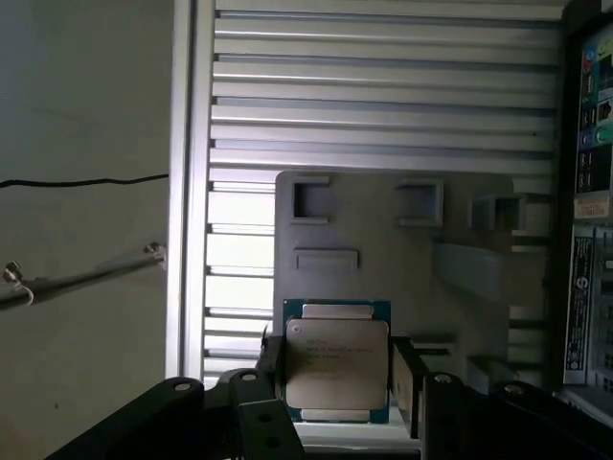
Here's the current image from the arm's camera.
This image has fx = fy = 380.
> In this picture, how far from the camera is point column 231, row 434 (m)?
0.109
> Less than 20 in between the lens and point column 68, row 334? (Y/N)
N.
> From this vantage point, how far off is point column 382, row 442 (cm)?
36.3
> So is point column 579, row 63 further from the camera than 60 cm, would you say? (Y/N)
N.
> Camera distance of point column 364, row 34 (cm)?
34.6
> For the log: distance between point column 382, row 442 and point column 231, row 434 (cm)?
30.6
